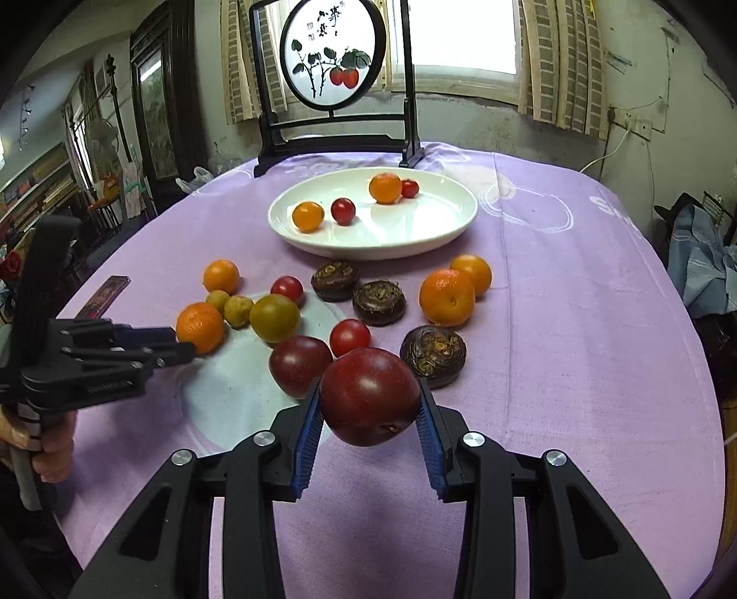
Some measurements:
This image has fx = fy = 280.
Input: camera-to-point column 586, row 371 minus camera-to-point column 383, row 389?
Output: Looks like 7.2 cm.
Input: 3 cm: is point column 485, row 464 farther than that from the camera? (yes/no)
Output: Yes.
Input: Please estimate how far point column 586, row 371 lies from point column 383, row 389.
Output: Roughly 17.8 cm in a straight line.
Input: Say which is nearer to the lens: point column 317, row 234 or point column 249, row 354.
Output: point column 249, row 354
